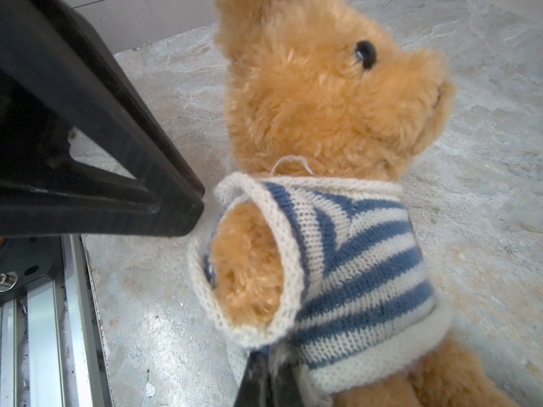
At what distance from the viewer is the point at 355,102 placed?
0.103 meters

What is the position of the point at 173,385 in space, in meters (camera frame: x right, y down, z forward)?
(-0.069, 0.120, 0.151)

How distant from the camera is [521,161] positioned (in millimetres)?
252

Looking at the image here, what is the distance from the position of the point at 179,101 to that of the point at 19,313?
26.7cm

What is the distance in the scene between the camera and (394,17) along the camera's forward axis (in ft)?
1.386

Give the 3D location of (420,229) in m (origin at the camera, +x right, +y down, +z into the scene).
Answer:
(0.134, 0.023, 0.212)

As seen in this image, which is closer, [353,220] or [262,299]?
[262,299]

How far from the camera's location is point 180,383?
15.2 cm

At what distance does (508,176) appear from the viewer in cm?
24.2

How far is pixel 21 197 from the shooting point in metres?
0.064

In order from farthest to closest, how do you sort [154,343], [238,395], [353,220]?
[154,343] > [353,220] > [238,395]

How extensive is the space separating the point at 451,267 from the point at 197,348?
213mm

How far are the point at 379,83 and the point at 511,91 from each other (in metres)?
0.341

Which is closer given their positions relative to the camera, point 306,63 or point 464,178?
point 306,63

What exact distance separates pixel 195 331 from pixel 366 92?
0.594 ft

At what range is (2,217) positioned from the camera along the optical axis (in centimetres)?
5.9

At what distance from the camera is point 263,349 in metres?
0.072
